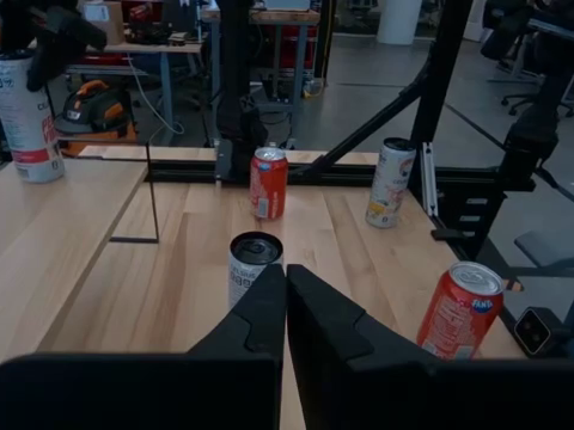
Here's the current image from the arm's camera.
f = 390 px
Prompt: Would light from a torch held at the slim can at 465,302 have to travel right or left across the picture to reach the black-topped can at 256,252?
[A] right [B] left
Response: B

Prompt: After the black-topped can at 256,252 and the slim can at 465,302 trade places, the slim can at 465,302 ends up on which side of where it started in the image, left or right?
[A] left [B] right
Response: A

